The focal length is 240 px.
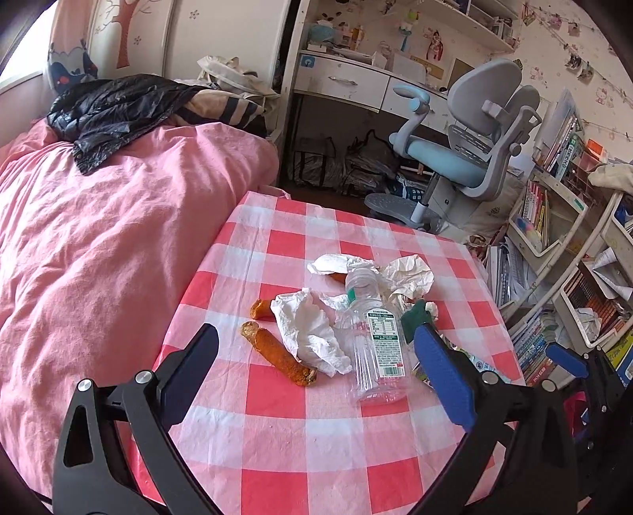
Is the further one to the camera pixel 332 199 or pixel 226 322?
pixel 332 199

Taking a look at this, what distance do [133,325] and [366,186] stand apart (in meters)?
1.448

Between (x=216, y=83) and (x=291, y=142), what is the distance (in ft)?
1.929

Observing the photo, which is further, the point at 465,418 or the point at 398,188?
the point at 398,188

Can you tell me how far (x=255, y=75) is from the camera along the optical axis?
778 mm

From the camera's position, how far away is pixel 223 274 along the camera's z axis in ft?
0.985

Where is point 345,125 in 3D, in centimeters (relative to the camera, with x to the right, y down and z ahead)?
(21.1, -89.7, 148.1)

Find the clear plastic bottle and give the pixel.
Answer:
(374,341)

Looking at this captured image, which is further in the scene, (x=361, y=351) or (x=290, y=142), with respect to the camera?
(x=290, y=142)

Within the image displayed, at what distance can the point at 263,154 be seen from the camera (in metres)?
0.564

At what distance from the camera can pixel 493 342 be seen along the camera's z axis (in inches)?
11.92

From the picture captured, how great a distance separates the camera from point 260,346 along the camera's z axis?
227 millimetres

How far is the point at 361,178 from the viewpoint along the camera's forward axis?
1435 millimetres

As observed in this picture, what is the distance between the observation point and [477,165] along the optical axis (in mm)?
639

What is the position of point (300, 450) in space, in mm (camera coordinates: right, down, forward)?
(-13, 174, 170)

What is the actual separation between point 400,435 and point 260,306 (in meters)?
0.210

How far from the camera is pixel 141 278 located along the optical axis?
229 millimetres

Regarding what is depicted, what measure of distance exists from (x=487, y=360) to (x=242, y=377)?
0.339 m
